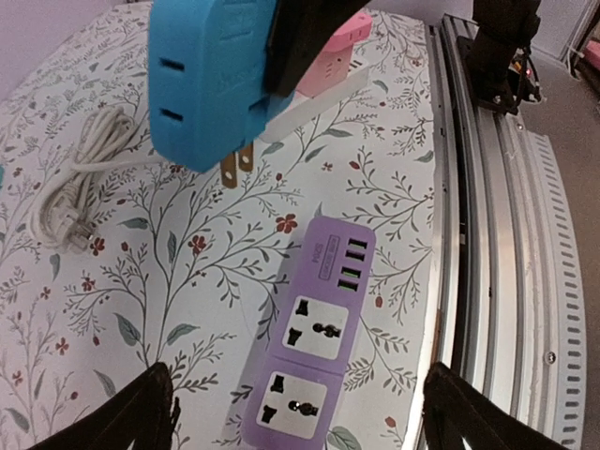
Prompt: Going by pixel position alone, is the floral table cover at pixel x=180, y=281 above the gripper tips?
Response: yes

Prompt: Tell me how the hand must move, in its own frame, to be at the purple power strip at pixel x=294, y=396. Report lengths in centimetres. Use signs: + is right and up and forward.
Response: [-0.2, -7.3, +4.5]

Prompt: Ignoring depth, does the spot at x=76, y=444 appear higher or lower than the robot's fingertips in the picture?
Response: lower

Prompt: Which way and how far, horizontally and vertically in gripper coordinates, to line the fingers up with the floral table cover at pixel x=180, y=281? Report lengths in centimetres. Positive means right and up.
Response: [-9.0, -5.2]

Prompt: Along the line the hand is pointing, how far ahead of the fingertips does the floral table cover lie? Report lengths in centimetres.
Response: 12.7

